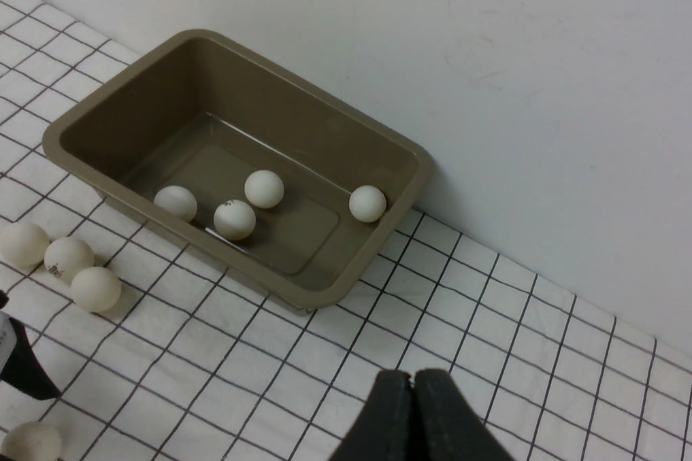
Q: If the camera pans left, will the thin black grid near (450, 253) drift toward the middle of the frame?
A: no
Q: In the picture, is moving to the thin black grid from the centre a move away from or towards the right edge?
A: towards
